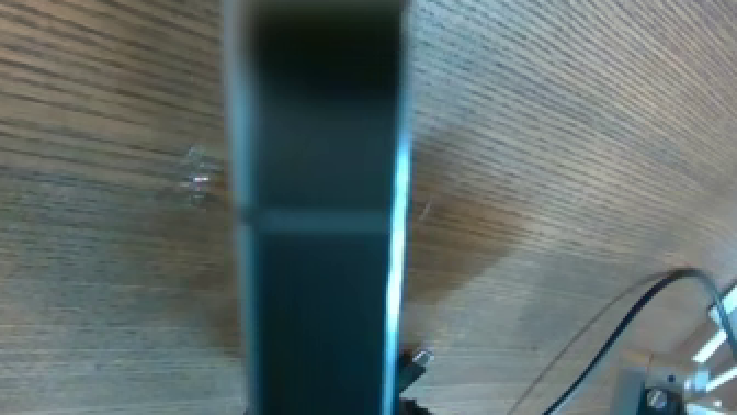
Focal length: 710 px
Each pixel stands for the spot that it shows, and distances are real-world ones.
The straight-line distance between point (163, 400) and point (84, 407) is 2.5 centimeters.
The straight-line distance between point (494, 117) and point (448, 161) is 1.8 centimeters.
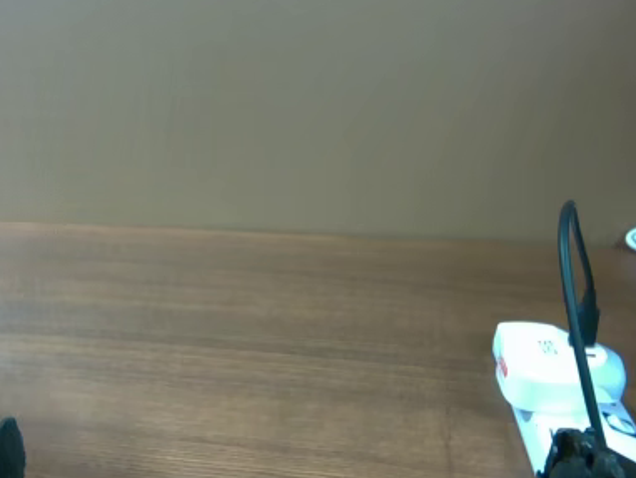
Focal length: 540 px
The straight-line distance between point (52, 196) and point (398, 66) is 42.8 centimeters.
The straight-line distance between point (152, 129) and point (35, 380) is 31.3 centimeters.
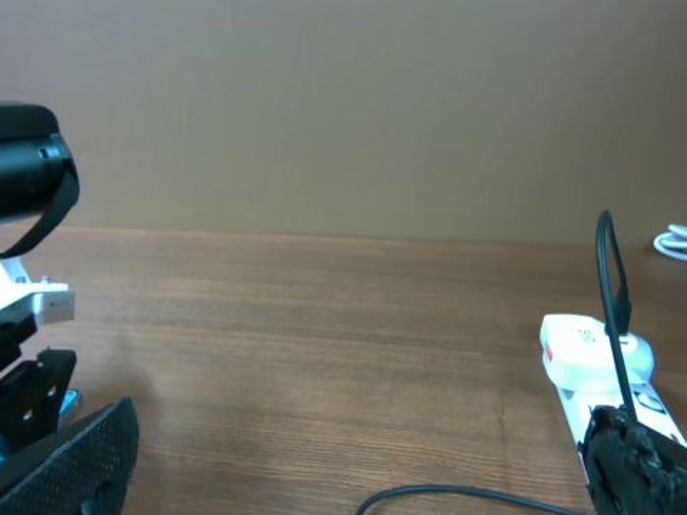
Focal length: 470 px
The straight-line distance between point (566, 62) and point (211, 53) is 41.5 centimeters.
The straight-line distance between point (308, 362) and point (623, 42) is 47.9 centimeters.
